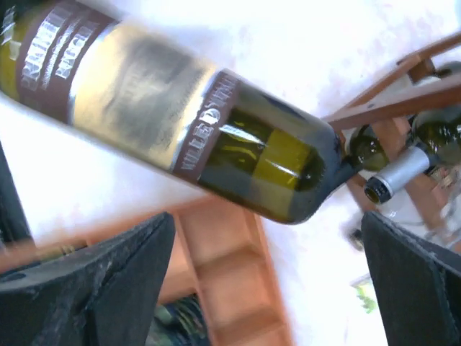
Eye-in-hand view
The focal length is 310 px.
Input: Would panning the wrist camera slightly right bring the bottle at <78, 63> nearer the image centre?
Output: no
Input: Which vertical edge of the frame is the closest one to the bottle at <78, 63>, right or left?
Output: left
